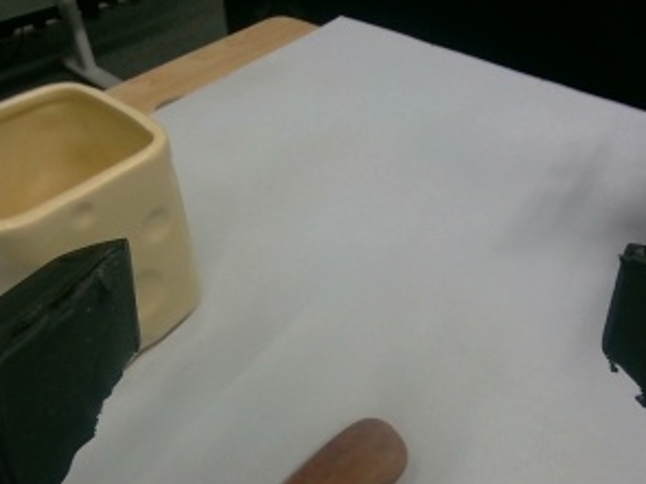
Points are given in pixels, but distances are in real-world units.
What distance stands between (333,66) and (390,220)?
0.23m

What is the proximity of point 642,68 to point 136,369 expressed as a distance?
65.8 centimetres

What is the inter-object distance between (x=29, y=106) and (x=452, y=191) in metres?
0.27

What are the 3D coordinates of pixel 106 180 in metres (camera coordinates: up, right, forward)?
(0.023, -0.080, 0.176)

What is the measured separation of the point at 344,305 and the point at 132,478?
0.448 feet

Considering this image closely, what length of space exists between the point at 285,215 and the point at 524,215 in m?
0.17

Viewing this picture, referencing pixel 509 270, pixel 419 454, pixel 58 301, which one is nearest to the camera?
pixel 58 301

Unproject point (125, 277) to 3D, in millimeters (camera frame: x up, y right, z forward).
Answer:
(-6, -35, 85)

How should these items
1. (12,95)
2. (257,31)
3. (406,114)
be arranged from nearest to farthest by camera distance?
(406,114) < (257,31) < (12,95)

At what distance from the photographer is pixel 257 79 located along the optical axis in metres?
0.46

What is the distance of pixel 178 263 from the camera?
0.23 meters

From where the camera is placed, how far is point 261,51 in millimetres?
540

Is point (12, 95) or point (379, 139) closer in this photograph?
point (379, 139)

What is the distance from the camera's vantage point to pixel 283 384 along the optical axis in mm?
242

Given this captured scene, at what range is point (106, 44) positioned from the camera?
1960 millimetres

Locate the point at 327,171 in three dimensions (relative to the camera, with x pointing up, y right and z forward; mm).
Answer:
(54, 4, 364)

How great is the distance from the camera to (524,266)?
304 millimetres

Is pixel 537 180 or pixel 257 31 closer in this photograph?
pixel 537 180

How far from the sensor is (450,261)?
0.30 metres

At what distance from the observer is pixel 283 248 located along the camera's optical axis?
307 millimetres

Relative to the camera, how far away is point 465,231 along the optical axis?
12.78 inches

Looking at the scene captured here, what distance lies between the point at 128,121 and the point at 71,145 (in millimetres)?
47
